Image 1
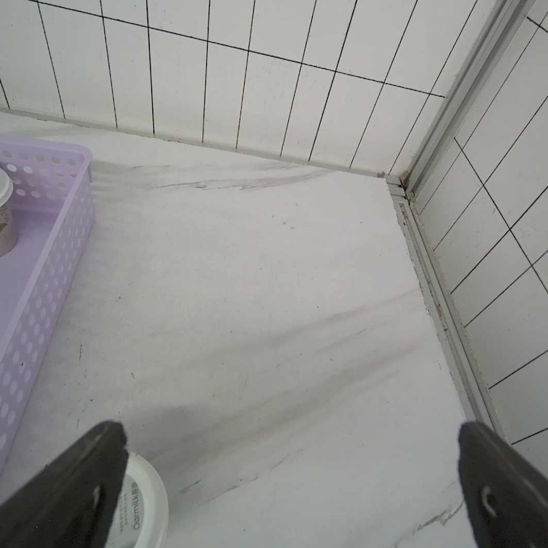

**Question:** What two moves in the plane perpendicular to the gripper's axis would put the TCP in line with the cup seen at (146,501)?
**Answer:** 84 mm to the left, 124 mm down

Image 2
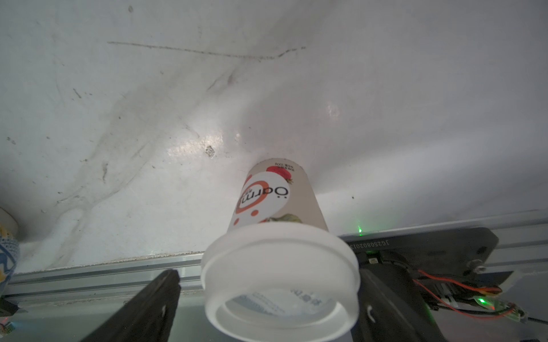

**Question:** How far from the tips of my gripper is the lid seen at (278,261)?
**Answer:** 41 mm

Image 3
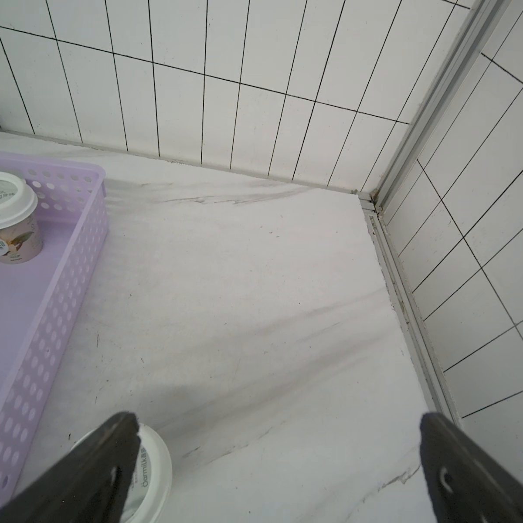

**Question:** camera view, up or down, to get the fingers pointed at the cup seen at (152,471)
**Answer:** down

